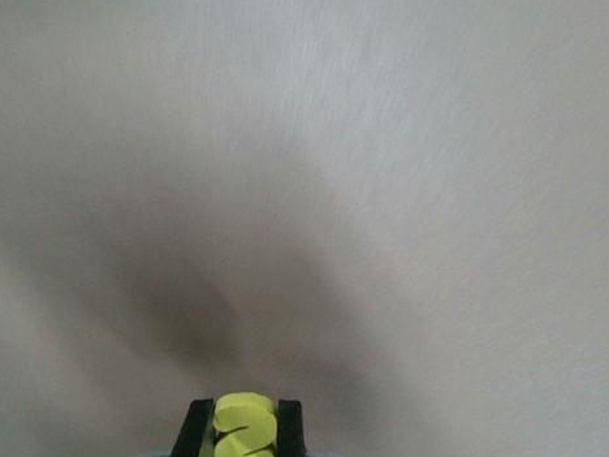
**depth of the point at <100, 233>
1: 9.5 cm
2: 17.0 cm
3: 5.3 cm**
2

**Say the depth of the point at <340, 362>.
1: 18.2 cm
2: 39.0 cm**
1

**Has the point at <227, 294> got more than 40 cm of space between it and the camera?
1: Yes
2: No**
2

